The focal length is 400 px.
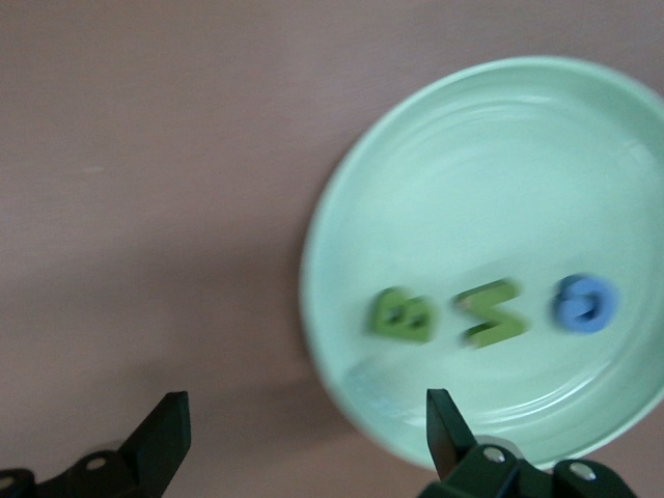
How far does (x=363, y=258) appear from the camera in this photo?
0.197 m

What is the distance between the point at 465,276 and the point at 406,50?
113mm

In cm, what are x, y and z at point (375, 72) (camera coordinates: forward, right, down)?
(18.7, 1.9, -8.4)

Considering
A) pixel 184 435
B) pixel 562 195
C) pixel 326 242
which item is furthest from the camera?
pixel 562 195

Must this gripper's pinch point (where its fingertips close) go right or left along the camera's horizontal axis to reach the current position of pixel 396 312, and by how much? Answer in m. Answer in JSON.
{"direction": "right", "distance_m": 0.042}

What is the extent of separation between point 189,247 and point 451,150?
0.135m

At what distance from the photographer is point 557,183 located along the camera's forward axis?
19.9 cm

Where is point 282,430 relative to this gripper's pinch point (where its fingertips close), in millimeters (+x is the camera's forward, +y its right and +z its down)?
(51, -17, 37)

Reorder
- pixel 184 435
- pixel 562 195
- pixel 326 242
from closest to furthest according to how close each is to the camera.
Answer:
pixel 184 435 → pixel 326 242 → pixel 562 195

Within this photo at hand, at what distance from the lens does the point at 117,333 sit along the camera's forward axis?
19.9cm

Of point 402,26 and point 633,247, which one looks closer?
point 402,26

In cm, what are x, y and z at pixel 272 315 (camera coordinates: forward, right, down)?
(20.3, -3.1, 3.3)

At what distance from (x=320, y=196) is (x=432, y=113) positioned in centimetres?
6.4

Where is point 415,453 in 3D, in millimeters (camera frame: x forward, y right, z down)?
(195, 40, 100)

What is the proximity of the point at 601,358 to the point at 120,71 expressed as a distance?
0.279 meters

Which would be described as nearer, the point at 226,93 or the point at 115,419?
the point at 226,93

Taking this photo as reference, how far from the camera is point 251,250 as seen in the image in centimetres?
19.7

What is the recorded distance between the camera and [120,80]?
17.9 cm

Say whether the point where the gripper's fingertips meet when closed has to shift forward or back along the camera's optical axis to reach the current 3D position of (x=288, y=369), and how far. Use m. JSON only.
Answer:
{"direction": "forward", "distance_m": 0.045}

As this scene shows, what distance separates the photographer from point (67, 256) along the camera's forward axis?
0.627 ft

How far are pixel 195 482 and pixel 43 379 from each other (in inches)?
3.77

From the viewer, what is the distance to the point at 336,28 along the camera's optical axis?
183 mm

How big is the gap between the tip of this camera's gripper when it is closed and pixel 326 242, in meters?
0.065

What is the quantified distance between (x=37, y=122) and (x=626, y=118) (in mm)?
268

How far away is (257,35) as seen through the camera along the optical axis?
181mm

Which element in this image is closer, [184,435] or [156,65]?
[184,435]

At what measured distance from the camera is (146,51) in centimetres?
17.8
